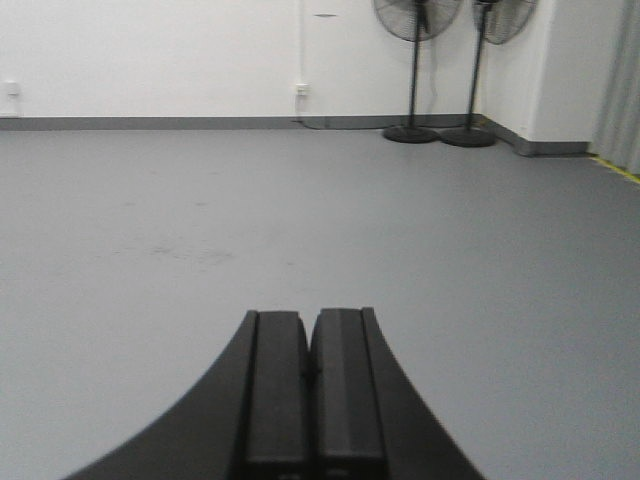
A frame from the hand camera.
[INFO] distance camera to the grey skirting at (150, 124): 374.3 cm
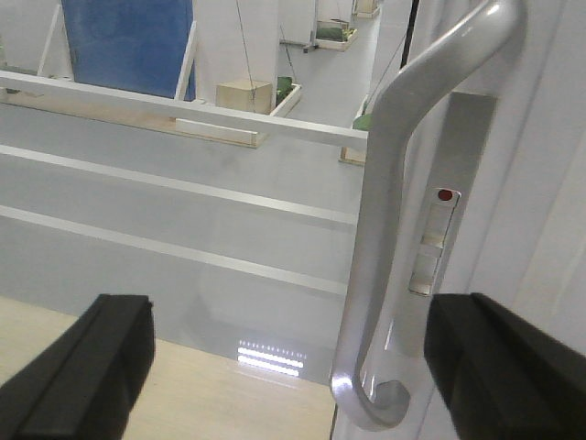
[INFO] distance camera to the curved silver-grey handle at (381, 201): 26.4 cm
